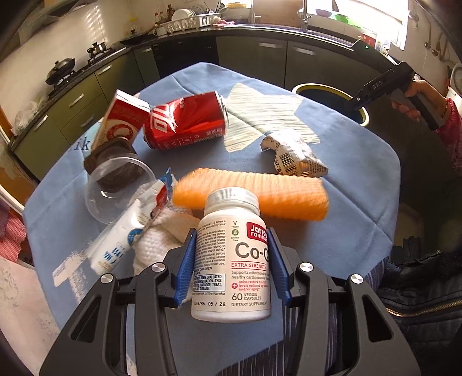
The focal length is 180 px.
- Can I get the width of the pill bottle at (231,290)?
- About 4.1 centimetres
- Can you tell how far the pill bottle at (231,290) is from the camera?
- About 7.6 centimetres
